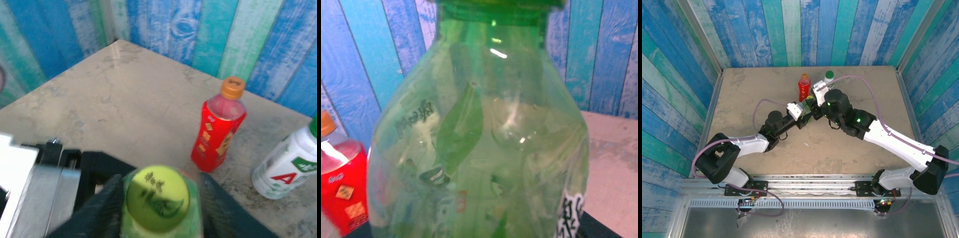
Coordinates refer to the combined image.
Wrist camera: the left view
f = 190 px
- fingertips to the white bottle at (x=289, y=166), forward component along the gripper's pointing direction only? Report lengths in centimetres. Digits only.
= 15.7
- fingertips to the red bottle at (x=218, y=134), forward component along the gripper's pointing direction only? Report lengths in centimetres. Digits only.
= 19.1
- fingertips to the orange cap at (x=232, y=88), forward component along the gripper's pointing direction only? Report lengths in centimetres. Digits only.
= 18.0
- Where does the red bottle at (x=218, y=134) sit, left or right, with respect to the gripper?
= right
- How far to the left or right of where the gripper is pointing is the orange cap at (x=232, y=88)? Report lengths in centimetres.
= 9.5 to the right
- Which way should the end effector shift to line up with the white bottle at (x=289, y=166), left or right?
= right
